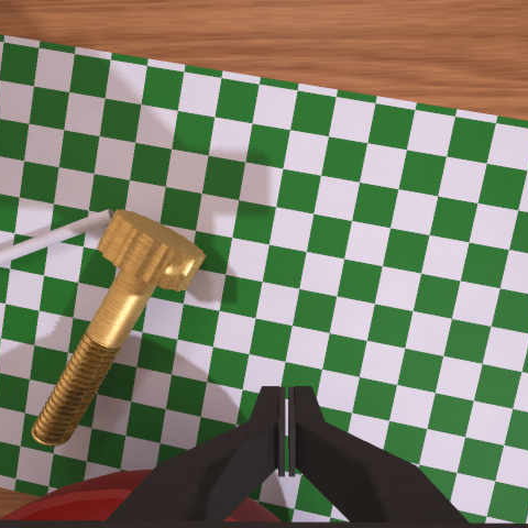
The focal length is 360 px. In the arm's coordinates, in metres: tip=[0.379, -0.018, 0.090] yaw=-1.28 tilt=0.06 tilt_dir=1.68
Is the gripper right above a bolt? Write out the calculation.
Bolt: pixel (117, 314)
Where the gripper would land: (293, 359)
Offset right in the picture ≈ -0.068 m
Offset up in the picture ≈ 0.025 m
Picture right, in the arm's axes = (cos(yaw), sin(yaw)) = (cos(-1.28), sin(-1.28)) = (0.287, -0.958)
Picture up, in the arm's axes = (-sin(yaw), cos(yaw)) = (0.958, 0.287)
Move = offset right × picture right + offset up × picture up = -0.068 × (0.287, -0.958) + 0.025 × (0.958, 0.287) = (0.004, 0.072) m
New position = tip + move = (0.379, -0.018) + (0.004, 0.072) = (0.383, 0.054) m
Distance to move = √(0.004² + 0.072²) = 0.072 m
Lined up (within 0.02 m)? 0.072 ≥ 0.02, so no
